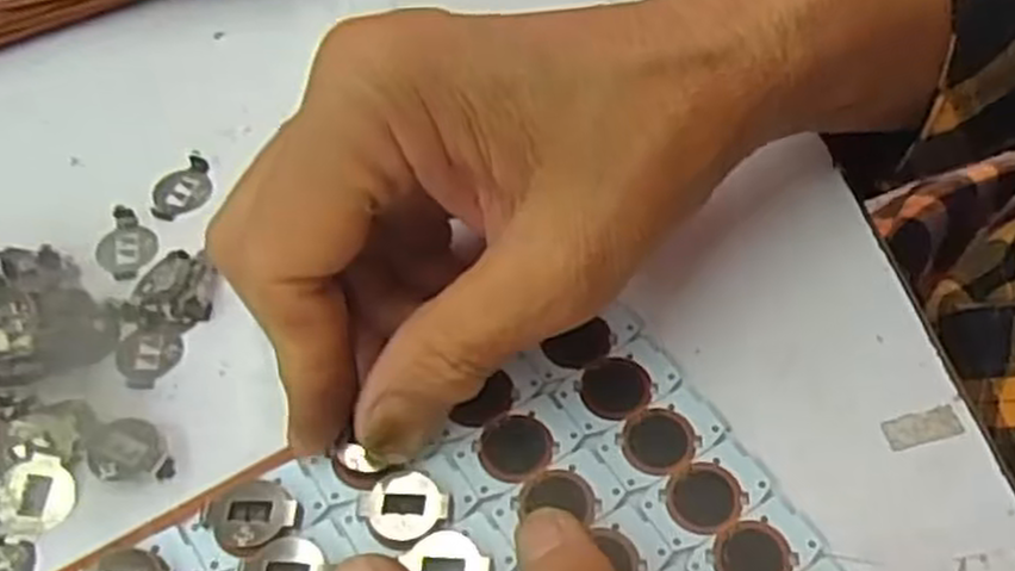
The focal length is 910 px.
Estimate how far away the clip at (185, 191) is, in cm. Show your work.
Endpoints: (152, 214), (210, 169)
Actual size: about 2.1 cm
Size in pixels = sqrt((210 - 152)^2 + (214 - 169)^2) = 73 px
Distance = focal length * actual size / size in pixels = 910 * 2.1 / 73 = 26.2 cm
